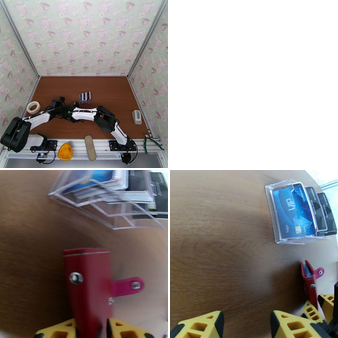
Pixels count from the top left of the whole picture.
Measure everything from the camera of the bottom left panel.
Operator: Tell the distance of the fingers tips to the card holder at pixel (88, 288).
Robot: 4.6 centimetres
